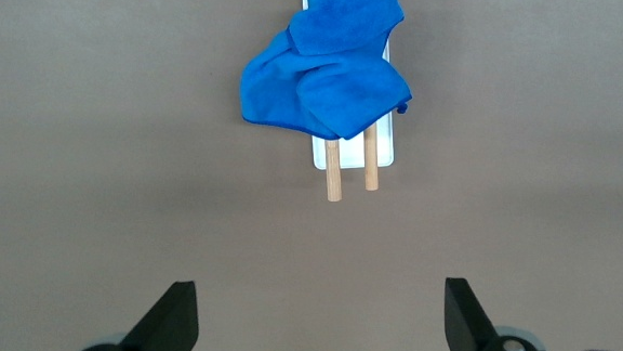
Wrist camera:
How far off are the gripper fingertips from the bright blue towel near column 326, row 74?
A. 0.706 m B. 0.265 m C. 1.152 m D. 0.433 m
B
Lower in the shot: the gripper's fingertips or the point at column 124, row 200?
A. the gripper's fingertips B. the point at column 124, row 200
A
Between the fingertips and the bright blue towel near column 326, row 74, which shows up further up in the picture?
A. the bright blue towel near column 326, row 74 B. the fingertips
A
